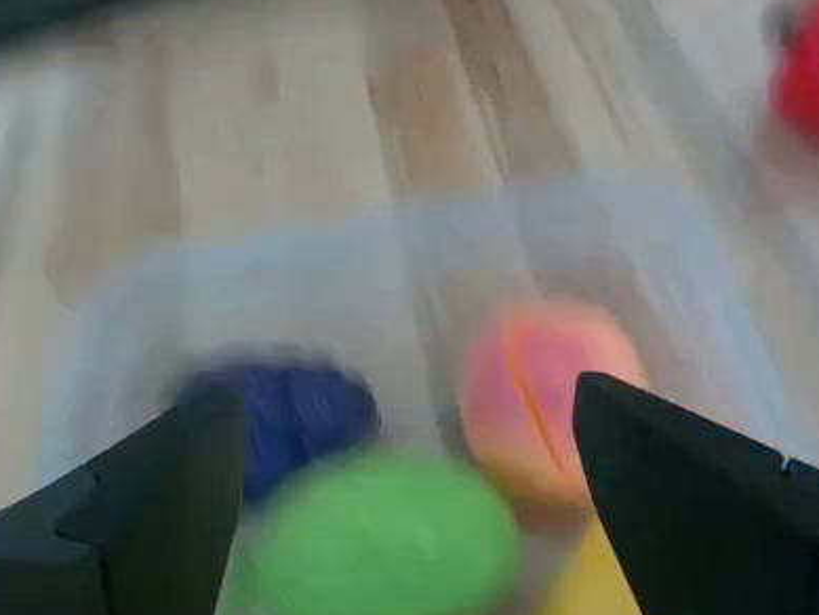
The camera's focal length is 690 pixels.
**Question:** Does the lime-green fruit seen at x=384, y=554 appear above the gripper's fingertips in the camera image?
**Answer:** no

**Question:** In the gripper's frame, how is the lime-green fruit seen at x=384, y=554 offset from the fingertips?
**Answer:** left by 0.2 cm, then down by 5.6 cm, then forward by 2.7 cm

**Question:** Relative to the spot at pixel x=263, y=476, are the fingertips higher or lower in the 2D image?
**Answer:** higher

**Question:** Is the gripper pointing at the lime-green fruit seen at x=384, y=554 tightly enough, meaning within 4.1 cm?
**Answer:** no

